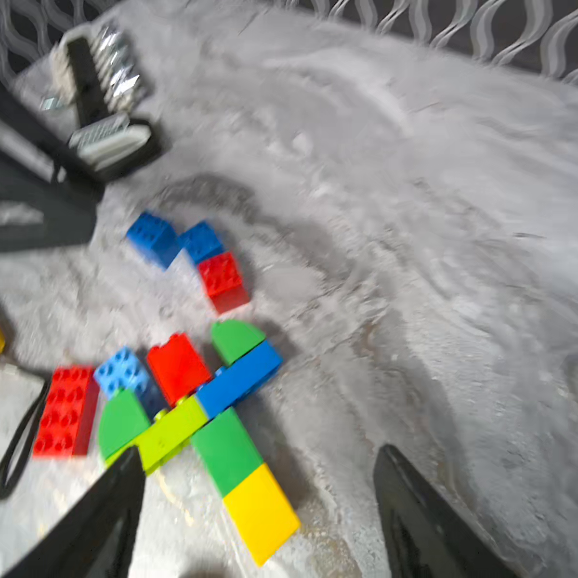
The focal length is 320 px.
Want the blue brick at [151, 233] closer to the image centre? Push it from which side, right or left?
Left.

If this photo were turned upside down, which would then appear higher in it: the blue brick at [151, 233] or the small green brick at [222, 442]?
The small green brick.

